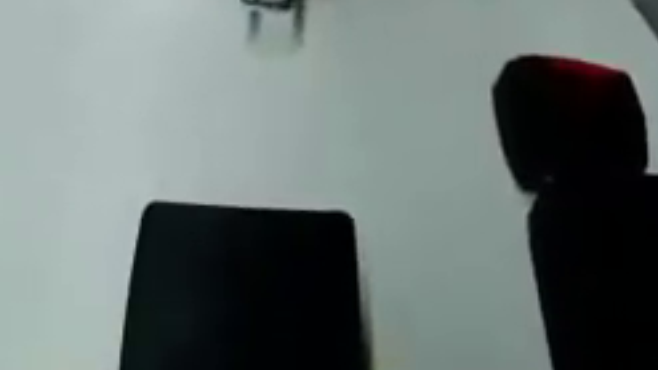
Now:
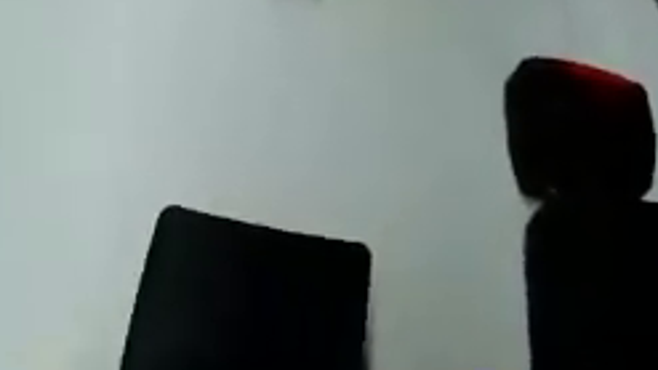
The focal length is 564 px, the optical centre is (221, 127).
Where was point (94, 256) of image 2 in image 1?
[98, 278]
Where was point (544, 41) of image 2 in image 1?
[526, 49]
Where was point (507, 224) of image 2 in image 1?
[510, 218]
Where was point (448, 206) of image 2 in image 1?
[447, 207]
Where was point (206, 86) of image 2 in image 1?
[200, 115]
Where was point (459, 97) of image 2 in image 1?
[447, 106]
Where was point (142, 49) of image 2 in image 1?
[136, 85]
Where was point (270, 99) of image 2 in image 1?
[263, 122]
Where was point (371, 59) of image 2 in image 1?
[358, 80]
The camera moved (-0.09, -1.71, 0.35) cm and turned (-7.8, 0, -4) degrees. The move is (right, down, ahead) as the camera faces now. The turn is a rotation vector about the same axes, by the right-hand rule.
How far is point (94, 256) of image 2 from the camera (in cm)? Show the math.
Same point in image 1: (98, 278)
Lens distortion: too large to triangulate
Estimated depth ≈ 15.0 cm
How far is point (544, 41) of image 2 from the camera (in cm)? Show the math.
Same point in image 1: (526, 49)
Lens distortion: too large to triangulate
Estimated depth ≈ 20.7 cm
